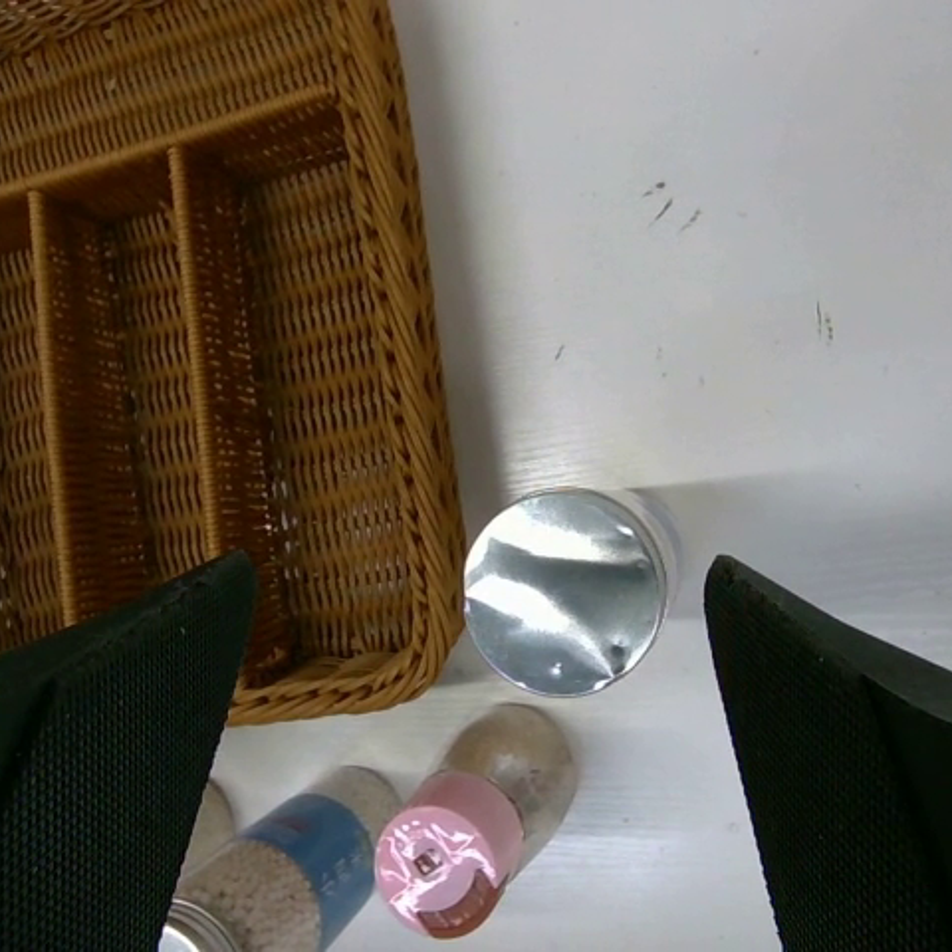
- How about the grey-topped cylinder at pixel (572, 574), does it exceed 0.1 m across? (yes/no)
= No
